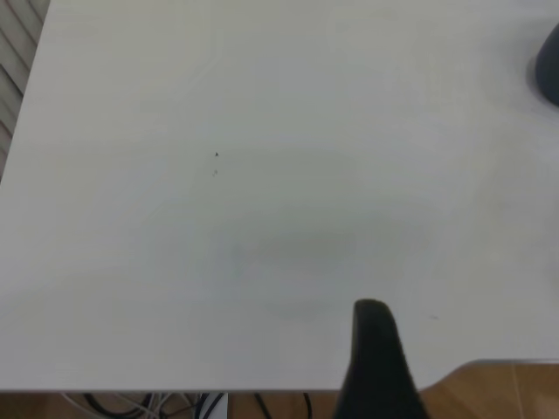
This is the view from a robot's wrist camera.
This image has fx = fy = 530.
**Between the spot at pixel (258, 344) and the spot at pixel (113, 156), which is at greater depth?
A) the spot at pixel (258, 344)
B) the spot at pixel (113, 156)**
B

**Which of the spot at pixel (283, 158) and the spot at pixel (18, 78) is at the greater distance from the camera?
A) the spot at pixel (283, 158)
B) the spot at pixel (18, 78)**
B

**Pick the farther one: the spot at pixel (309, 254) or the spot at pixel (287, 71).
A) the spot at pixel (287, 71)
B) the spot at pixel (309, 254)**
A

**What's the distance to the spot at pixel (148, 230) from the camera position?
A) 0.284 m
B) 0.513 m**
B

